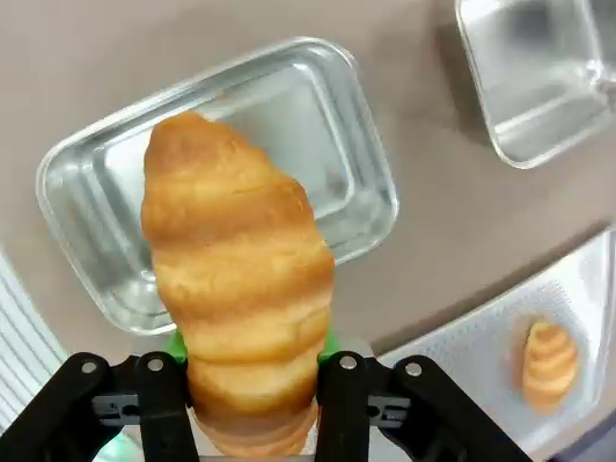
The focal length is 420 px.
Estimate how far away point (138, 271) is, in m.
0.270
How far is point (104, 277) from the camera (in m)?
0.246
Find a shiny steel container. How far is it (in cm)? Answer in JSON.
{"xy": [292, 96], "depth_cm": 26.1}
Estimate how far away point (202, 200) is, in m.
0.102
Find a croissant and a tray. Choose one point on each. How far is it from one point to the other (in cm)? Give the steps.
Croissant: at (243, 262), depth ≈ 10.1 cm
Tray: at (477, 349), depth ≈ 33.7 cm
Difference in the image plane ≈ 24.8 cm
Depth difference = 33.7 - 10.1 = 23.6 cm
Distance = √(difference in the image plane² + depth difference²) = √(24.8² + 23.6²) = 34.2 cm
